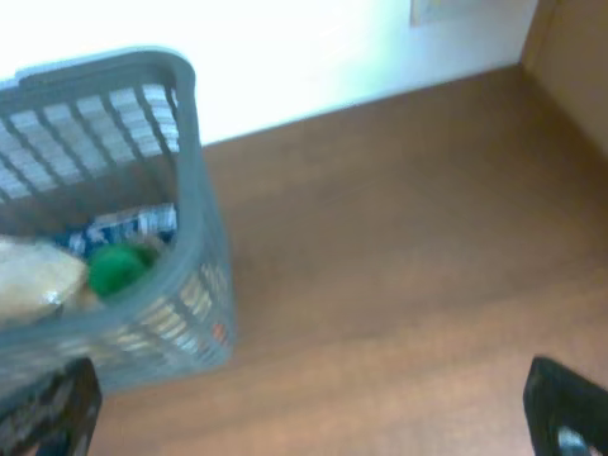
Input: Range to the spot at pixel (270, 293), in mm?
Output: 561 millimetres.
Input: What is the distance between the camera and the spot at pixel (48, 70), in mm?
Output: 436 millimetres.
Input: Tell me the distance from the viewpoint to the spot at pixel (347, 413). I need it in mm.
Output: 468 millimetres.
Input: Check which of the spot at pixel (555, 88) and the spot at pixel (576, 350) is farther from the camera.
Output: The spot at pixel (555, 88).
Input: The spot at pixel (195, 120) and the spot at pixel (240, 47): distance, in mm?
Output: 315 millimetres.
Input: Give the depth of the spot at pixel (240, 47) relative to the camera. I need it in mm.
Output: 615 millimetres.
